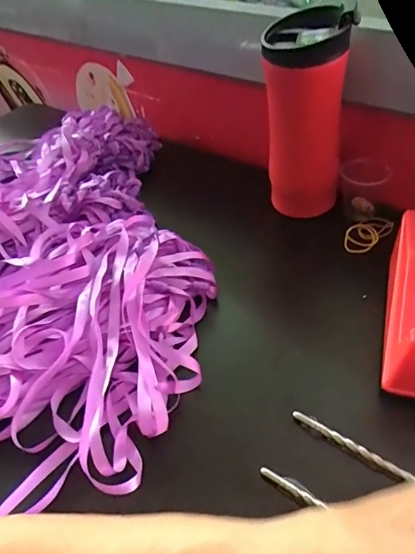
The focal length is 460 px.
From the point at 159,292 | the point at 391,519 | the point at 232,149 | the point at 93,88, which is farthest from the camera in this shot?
the point at 93,88

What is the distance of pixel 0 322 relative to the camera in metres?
0.420

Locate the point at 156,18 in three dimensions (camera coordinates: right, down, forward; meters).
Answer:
(-0.075, -0.385, 0.691)

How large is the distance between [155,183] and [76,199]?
5.11 inches

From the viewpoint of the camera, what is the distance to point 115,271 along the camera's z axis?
16.87 inches

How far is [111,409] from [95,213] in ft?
0.770

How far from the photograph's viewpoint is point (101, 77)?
731 mm

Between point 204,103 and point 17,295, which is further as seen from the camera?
point 204,103

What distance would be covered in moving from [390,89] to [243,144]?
0.656ft

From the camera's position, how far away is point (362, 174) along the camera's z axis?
19.10 inches

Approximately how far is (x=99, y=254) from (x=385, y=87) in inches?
15.22

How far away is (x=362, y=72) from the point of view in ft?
1.671

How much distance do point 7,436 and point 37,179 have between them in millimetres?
302

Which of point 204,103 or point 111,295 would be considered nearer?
point 111,295

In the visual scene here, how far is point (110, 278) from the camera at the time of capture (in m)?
0.426

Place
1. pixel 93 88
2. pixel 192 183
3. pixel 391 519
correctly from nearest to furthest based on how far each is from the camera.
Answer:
pixel 391 519 → pixel 192 183 → pixel 93 88

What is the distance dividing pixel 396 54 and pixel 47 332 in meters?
0.476

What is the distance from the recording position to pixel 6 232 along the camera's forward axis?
50.8 cm

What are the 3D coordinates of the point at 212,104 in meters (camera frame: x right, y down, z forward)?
(0.007, -0.228, 0.611)

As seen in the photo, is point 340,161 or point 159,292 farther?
point 340,161

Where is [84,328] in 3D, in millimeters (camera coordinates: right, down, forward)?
(-106, 45, 397)

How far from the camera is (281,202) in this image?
1.646 ft

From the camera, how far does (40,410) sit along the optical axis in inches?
14.76
